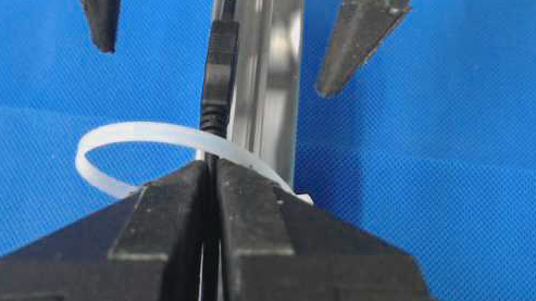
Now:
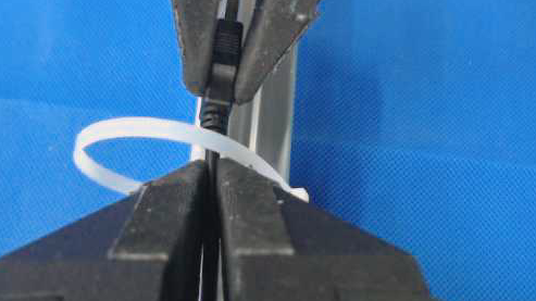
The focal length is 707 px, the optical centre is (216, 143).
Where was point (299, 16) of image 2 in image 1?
moved
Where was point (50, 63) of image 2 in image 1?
[52, 70]
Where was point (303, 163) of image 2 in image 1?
[308, 169]
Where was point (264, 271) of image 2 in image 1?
on the gripper
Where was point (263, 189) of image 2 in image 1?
on the gripper
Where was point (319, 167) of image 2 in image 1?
[323, 173]
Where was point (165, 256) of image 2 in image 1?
on the gripper
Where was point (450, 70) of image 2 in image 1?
[455, 74]
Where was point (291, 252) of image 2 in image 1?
on the gripper
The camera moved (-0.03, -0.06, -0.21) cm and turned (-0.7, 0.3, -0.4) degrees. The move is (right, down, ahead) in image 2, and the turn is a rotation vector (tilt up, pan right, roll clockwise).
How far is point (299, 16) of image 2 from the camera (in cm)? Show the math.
In image 1: it moved, so can't triangulate
Depth ≈ 13.7 cm
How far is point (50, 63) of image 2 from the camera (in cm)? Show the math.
In image 1: (52, 70)
Lens distortion: small
With the camera's turn undone = (52, 70) rotated by (0.7, -0.3, 0.4) degrees = (48, 60)
Shift in y = 60 - 63 = -3 px, too small to triangulate
Depth ≈ 24.6 cm
